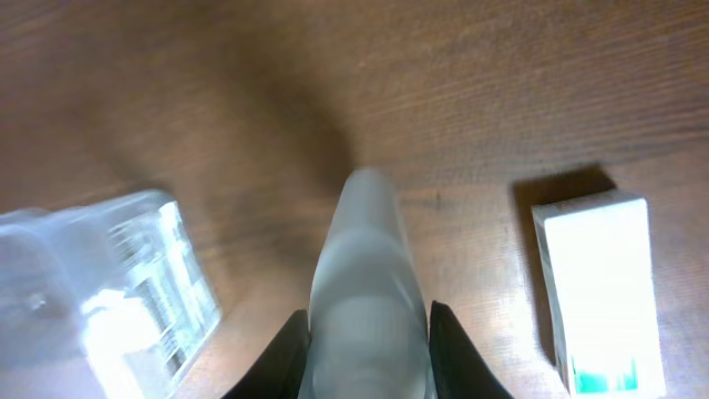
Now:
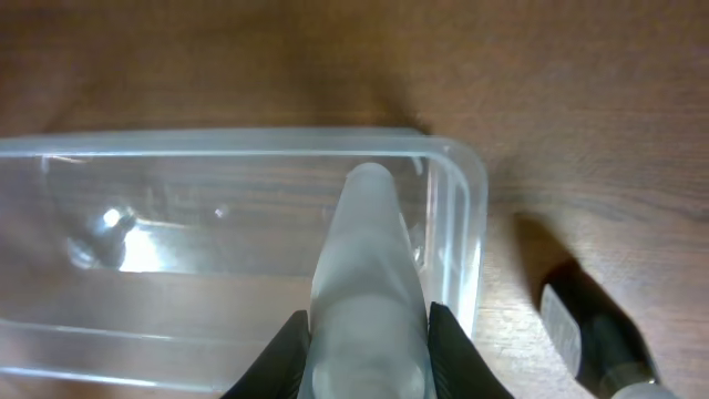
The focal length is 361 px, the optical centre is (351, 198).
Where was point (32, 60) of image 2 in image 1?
out of view
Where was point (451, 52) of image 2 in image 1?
[157, 116]
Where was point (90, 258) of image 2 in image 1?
out of view
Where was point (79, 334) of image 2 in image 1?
out of view
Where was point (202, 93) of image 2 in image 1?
out of view
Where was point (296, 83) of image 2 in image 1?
[51, 176]
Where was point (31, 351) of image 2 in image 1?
out of view
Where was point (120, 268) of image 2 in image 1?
out of view
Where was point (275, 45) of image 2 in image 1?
[23, 149]
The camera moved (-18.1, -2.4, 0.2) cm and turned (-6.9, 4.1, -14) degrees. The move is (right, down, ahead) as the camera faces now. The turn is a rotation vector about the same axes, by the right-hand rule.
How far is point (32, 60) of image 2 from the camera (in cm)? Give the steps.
In image 1: out of view, so can't triangulate
Depth by eye: about 24.5 cm
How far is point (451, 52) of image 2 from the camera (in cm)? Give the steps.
In image 1: (157, 116)
Lens distortion: small
Corrected for the turn = (157, 116) rotated by (6.9, -4.1, 14) degrees = (147, 12)
Parallax in x = 147 - 451 = -304 px
Pixels from centre = 147 - 351 = -204 px
Depth = (focal length * move right - pixels from centre * move ahead) / parallax = (361 * (-18.1) - (-204) * 0.2) / (-304) = (-6534.1 - (-40.8)) / (-304) = -6493.3 / (-304) = 21.4 cm
